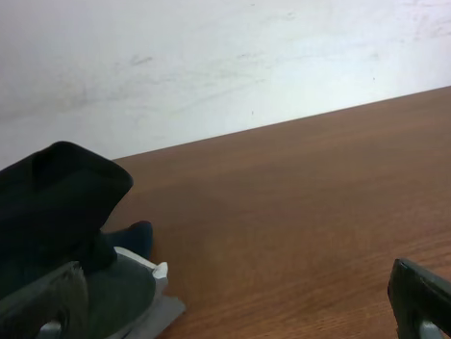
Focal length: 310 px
Input: Robot, how far forward along the approach axis is the black cloth at (18, 219) from your fingertips?
[A] 5.5 cm
[B] 14.6 cm
[C] 9.0 cm
Output: [C] 9.0 cm
Input: left shift needed to align gripper with the black cloth at (18, 219)?
[A] No
[B] Yes
Output: [B] Yes
